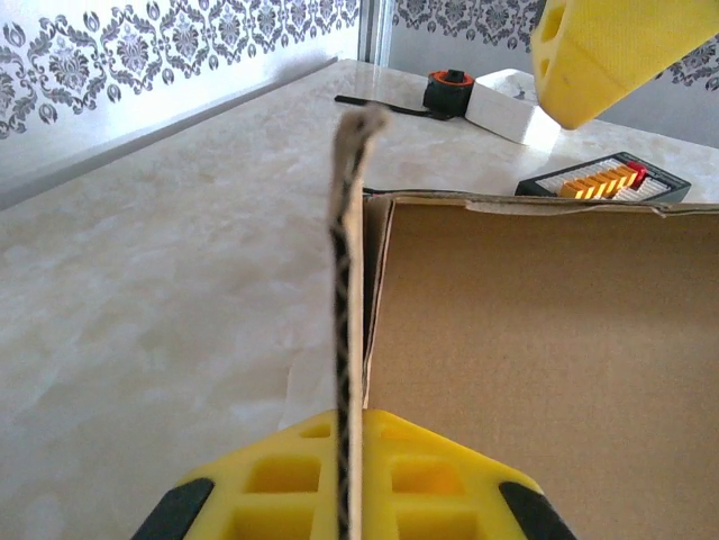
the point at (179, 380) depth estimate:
0.219 m
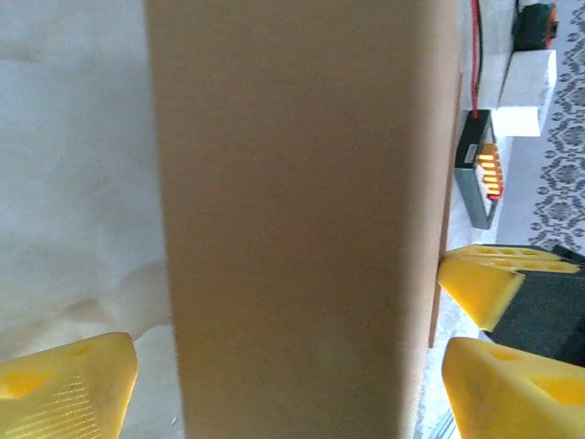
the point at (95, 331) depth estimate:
0.108 m
